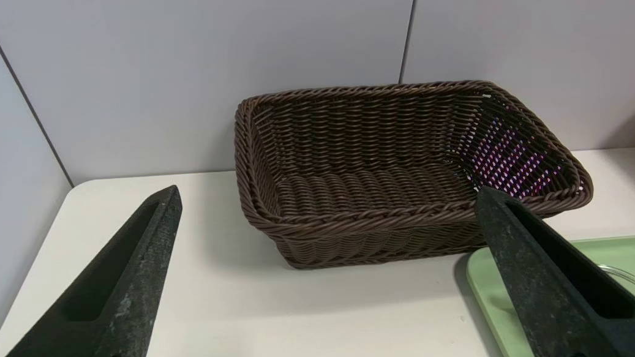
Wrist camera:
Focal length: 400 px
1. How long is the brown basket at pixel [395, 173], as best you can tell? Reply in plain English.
End to end, the brown basket at pixel [395, 173] spans about 30.0 centimeters.
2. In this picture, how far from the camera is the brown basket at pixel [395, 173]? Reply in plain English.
Looking through the camera, the brown basket at pixel [395, 173] is about 47.9 centimeters away.
